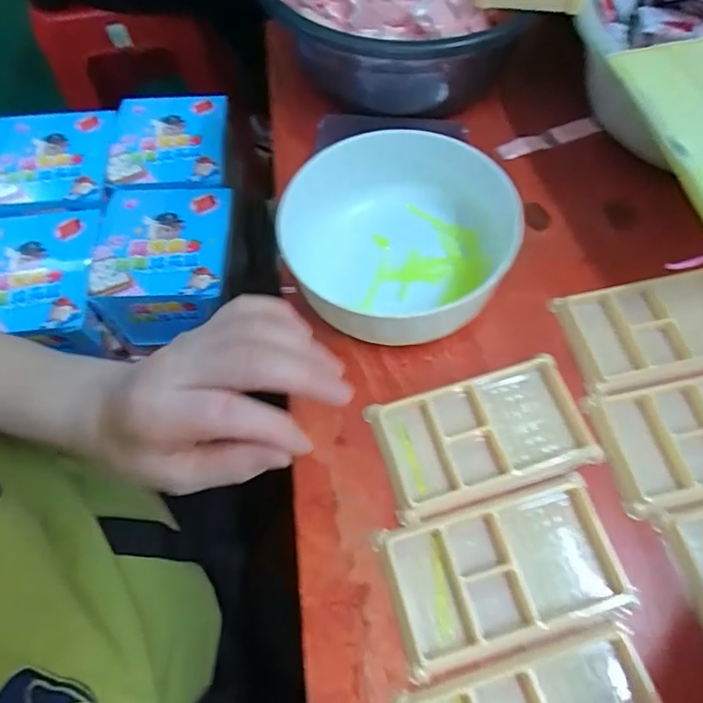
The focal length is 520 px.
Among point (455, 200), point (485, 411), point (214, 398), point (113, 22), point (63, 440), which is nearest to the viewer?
point (214, 398)

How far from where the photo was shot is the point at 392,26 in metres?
0.42

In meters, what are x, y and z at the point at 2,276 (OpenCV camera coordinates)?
(-0.395, -0.086, 0.593)

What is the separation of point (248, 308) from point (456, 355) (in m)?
0.17

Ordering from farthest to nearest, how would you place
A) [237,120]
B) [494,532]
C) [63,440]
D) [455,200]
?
[237,120]
[455,200]
[494,532]
[63,440]

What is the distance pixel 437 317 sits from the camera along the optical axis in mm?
331

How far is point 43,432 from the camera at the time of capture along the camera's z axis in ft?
0.94

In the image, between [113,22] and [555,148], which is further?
[113,22]

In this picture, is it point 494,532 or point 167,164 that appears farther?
point 167,164

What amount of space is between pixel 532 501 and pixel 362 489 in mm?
108

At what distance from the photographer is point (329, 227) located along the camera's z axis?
0.42 m

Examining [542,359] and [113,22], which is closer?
[542,359]

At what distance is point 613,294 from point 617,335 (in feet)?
0.12

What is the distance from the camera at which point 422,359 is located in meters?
0.38

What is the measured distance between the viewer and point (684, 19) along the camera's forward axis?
0.43 meters

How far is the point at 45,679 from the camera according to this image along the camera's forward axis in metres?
0.24

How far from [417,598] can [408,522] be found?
0.139 feet

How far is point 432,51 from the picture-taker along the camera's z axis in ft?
1.26

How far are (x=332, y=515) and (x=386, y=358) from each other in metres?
0.12

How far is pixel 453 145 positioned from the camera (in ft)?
1.25

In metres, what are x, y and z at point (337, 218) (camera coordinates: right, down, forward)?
(-0.011, -0.109, 0.420)

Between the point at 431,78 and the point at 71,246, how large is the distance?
454 millimetres

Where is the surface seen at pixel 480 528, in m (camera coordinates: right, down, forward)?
(0.080, 0.109, 0.323)
